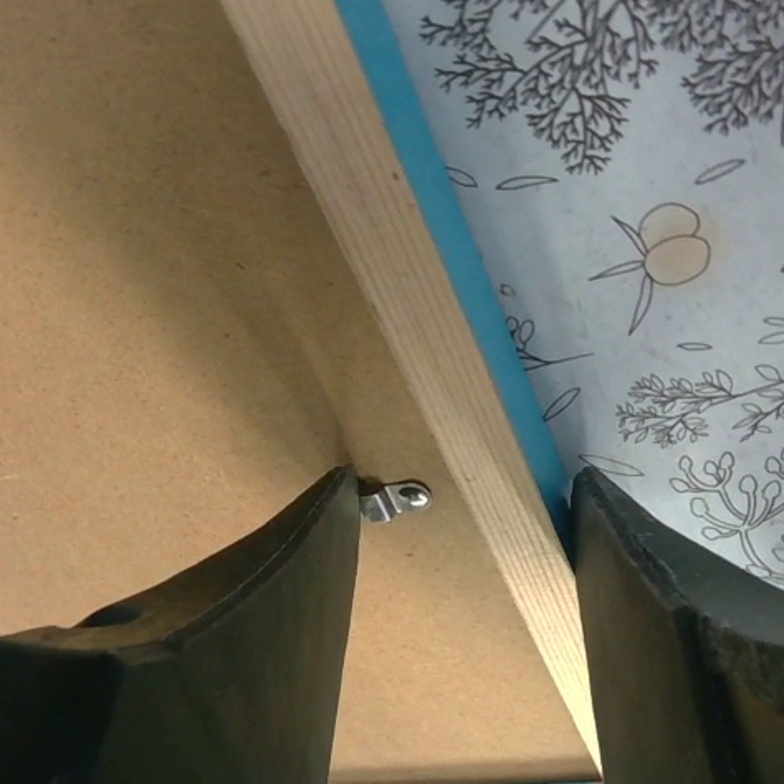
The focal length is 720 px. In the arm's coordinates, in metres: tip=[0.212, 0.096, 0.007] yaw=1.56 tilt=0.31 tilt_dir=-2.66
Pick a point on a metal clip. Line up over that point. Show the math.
Metal clip: pixel (386, 498)
Going straight down, the gripper lands at: (464, 483)
Offset right in the image ≈ -0.016 m
Offset up in the image ≈ -0.004 m
Image right, in the arm's axes = (cos(yaw), sin(yaw)) = (cos(1.56), sin(1.56)) = (0.011, 1.000)
Image up, in the arm's axes = (-sin(yaw), cos(yaw)) = (-1.000, 0.011)
Move = offset right * image right + offset up * image up = -0.016 * (0.011, 1.000) + (-0.004) * (-1.000, 0.011) = (0.004, -0.016) m
Target = tip + move = (0.212, 0.096) + (0.004, -0.016) = (0.216, 0.080) m
Length of the move = sqrt(0.004^2 + (-0.016)^2) = 0.016 m
Already lined up (within 0.02 m)? 0.016 < 0.02, so yes
